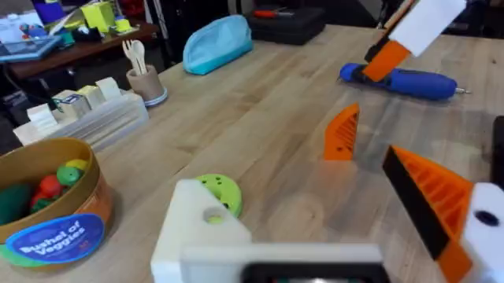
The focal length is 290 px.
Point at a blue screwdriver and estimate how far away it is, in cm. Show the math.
Pixel: (422, 85)
Endpoints: (403, 93), (406, 70)
Span in the image = sqrt((406 - 403)**2 + (93 - 70)**2) = 23 px
Actual span ~ 4.3 cm
Distance = focal length * actual span / span in the image = 290 * 4.3 / 23 = 54.2 cm
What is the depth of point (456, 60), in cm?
64.0
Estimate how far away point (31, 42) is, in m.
1.352
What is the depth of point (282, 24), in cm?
78.3
